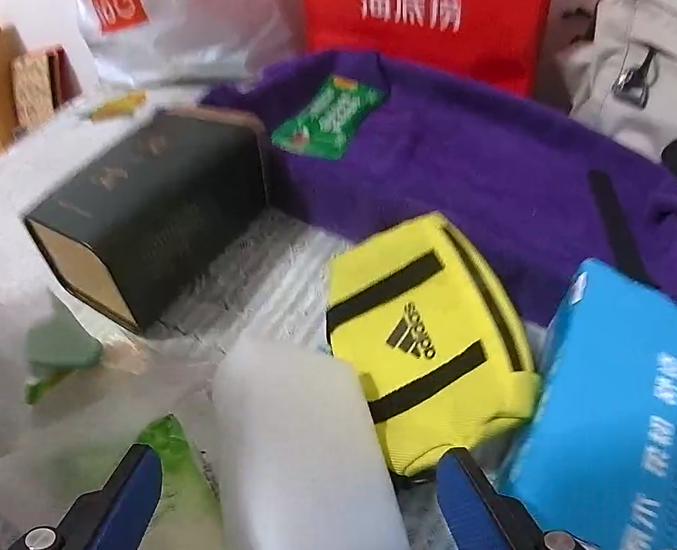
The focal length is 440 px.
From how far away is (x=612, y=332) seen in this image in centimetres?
13.6

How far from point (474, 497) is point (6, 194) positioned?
412mm

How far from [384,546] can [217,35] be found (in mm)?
432

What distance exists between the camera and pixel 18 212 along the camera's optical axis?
0.926 feet

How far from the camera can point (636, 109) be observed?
28.3 cm

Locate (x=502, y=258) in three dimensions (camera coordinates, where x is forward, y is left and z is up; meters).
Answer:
(0.198, -0.078, 0.009)

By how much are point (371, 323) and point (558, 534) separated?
119 millimetres

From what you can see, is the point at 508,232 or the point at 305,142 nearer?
the point at 508,232

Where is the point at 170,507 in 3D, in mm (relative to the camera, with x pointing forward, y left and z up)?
(115, 52, -72)

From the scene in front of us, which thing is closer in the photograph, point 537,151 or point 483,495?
point 483,495

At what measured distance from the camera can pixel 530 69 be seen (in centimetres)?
33.4

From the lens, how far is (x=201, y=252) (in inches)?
8.55

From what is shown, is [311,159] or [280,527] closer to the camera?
[280,527]

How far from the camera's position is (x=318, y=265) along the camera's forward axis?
23.4cm

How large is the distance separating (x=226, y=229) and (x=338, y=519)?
0.542ft

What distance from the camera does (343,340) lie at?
0.18m

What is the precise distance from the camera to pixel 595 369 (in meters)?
0.13

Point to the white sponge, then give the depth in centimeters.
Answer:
[304,463], 12.0 centimeters
